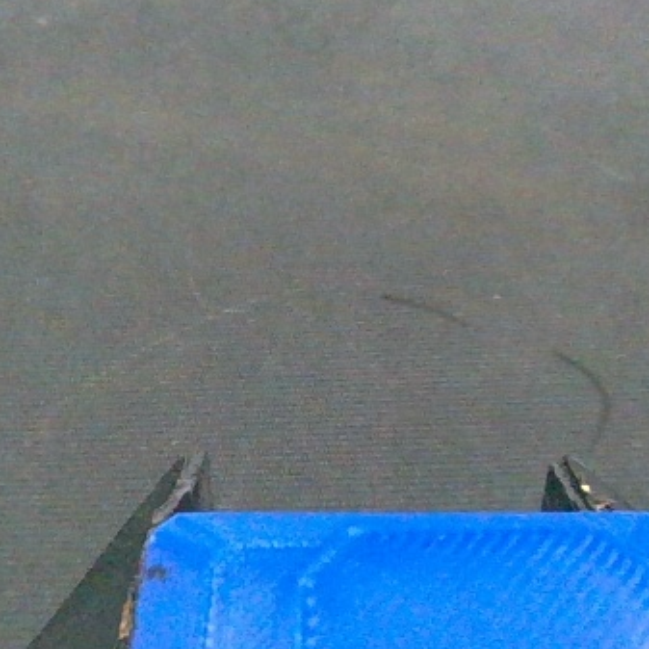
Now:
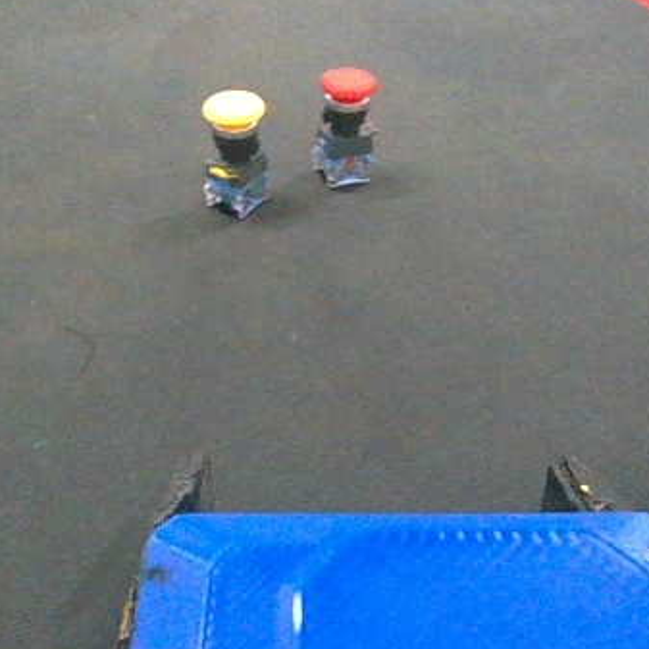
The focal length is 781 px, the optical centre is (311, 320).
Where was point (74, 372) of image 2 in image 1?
[585, 440]
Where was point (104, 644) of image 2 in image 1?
on the gripper
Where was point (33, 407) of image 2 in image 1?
[532, 494]
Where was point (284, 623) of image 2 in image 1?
moved
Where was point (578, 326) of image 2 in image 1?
out of view
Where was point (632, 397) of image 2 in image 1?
out of view
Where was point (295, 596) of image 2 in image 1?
moved
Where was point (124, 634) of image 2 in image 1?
on the gripper
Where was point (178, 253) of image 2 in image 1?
out of view
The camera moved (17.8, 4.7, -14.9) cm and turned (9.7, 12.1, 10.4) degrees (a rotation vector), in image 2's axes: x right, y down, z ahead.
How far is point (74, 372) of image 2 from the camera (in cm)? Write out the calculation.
Same point in image 1: (585, 440)
Lens distortion: small
Corrected for the turn = (585, 440) rotated by (-9.7, -12.1, -10.4) degrees = (445, 533)
Parallax in x = 445 - 74 = 371 px
Pixels from centre = 445 - 311 = 134 px
Depth = (focal length × move right - pixels from centre × move ahead) / parallax = (781 × 17.8 - 134 × (-14.9)) / 371 = (13901.8 - (-1996.6)) / 371 = 15898.4 / 371 = 42.9 cm
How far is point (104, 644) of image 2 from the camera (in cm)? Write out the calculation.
Same point in image 1: it moves with the camera, so can't triangulate
Depth by eye ≈ 6.5 cm
